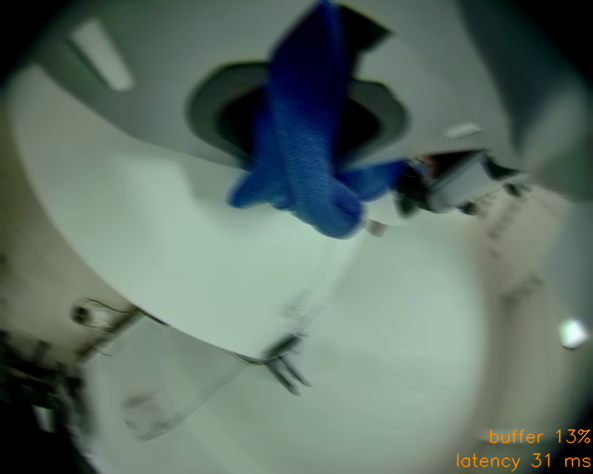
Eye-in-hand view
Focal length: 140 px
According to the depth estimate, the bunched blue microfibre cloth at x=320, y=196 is 3.0 in from the camera.
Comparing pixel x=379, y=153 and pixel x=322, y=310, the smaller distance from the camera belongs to pixel x=379, y=153.
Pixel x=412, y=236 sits 54.4 in from the camera.
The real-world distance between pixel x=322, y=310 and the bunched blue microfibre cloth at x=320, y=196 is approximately 38.4 in.
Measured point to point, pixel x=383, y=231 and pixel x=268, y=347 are 58.2 in apart.
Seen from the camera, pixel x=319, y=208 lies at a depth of 3.2 in.
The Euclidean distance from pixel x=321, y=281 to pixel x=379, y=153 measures 17.6 in.
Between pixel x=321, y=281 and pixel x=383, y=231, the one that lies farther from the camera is pixel x=383, y=231.
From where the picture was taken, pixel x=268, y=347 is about 18.8 in away.
